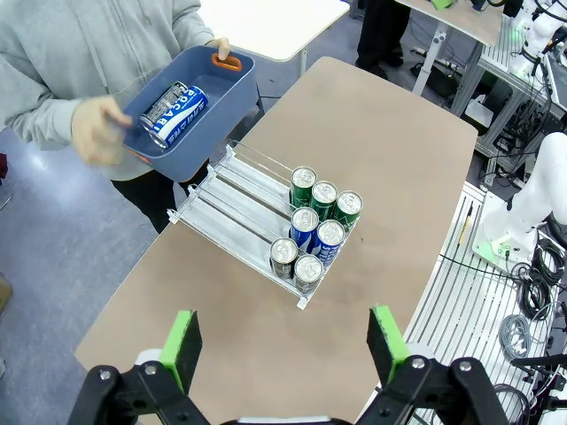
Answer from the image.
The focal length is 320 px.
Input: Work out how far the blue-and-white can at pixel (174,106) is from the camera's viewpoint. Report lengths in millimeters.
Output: 578mm
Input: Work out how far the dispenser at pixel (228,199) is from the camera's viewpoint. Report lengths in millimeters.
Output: 761mm
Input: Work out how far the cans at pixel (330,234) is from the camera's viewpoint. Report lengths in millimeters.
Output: 578mm
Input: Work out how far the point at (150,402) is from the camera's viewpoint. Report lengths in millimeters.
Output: 87mm
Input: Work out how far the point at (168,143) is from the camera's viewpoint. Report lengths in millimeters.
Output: 575mm
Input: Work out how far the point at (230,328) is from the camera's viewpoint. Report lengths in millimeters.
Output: 637mm
